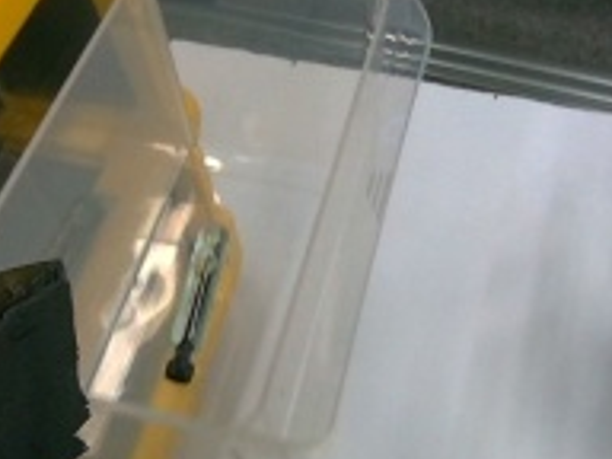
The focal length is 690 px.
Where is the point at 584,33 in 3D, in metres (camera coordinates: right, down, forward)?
(0.502, -0.352, 1.227)

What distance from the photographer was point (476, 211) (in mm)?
370

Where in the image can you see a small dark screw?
(189, 310)

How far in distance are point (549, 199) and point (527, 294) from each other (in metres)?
0.061

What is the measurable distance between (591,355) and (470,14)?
42.25 inches

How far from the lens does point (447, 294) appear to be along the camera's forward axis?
34.5 centimetres

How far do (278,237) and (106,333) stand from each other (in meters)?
0.154

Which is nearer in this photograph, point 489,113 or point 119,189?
point 119,189

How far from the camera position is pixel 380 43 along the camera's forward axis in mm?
164

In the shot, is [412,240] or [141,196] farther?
[412,240]

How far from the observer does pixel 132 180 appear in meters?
0.217

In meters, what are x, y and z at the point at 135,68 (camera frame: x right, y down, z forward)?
(-0.047, -0.044, 0.197)

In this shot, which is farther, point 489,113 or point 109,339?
point 489,113

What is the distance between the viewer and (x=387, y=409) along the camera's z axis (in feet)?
1.038

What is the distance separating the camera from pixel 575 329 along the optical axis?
0.329 m

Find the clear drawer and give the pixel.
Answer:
[313,199]

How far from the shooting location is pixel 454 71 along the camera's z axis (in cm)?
126.9

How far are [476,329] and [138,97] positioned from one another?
0.669 feet

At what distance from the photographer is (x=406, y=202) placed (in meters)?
0.377
